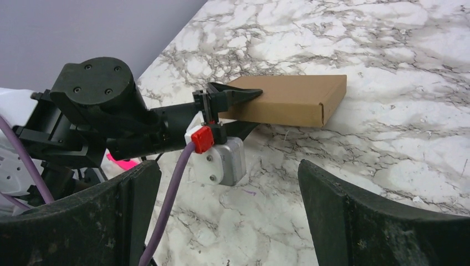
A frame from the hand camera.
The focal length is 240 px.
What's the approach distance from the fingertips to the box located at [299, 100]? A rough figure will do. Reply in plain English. In the gripper's forward direction, the gap from the tips to the box located at [299, 100] measures 15 cm.
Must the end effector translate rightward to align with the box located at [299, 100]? yes
